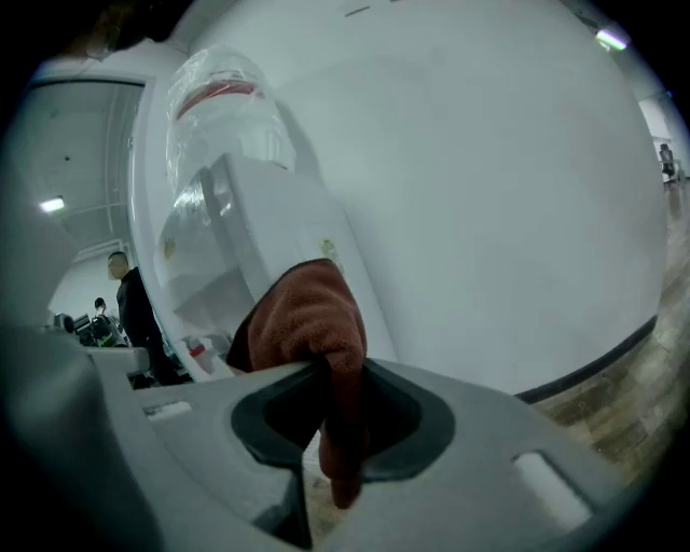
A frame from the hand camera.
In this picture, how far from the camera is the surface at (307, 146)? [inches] 12.7 inches
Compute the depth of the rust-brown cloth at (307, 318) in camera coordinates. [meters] 0.097 meters
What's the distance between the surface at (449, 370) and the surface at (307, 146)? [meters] 0.700 meters
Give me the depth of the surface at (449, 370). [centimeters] 38.5 centimeters
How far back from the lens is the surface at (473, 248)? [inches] 11.0 inches
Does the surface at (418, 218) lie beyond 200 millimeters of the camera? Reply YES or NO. YES
